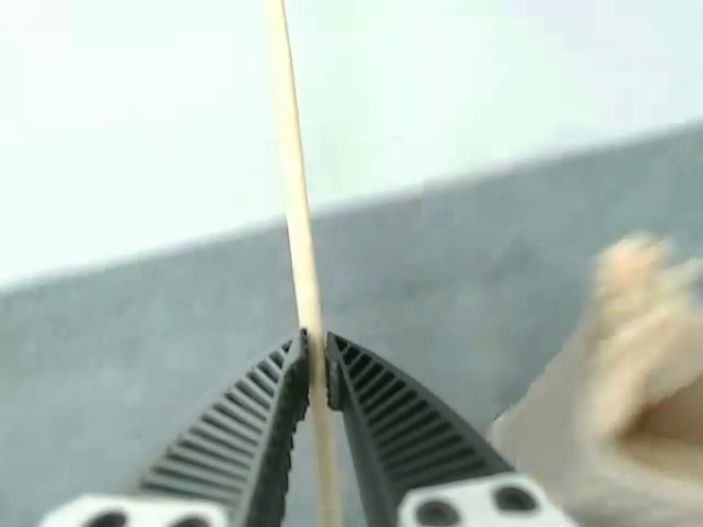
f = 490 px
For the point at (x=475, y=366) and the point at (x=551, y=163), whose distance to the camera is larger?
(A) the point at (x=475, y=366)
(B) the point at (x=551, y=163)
(B) the point at (x=551, y=163)
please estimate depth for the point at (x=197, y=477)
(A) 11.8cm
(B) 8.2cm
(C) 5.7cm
(B) 8.2cm
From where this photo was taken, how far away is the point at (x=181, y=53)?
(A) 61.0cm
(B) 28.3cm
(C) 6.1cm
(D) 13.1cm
(B) 28.3cm
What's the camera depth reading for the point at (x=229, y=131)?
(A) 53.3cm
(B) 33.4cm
(B) 33.4cm
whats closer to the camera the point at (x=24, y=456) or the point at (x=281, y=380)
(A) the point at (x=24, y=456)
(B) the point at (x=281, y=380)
(B) the point at (x=281, y=380)
